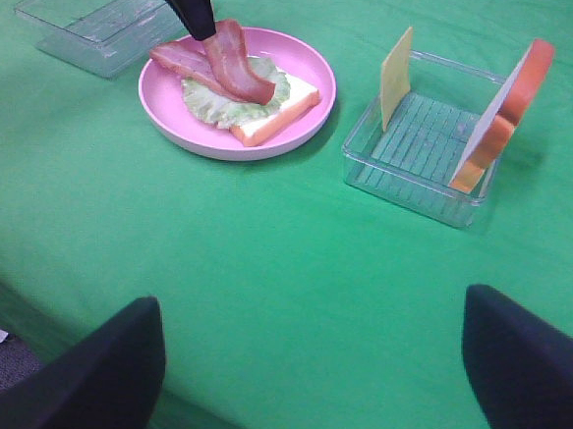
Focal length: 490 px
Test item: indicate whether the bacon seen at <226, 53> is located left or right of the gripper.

left

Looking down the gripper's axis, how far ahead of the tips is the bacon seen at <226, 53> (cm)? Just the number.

42.7

